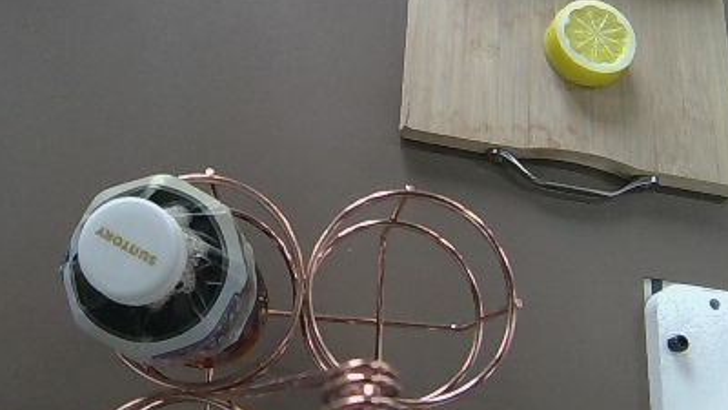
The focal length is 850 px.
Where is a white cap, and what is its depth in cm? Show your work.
Location: (131, 245)
Opposite edges: (102, 292), (161, 210)
Size in pixels = √((161 - 102)² + (292 - 210)²) = 101 px
True size ≈ 3.7 cm
Distance = focal length × true size / size in pixels = 850 × 3.7 / 101 = 31.1 cm
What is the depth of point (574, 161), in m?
0.568
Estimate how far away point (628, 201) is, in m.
0.570
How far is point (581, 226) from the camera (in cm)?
55.7
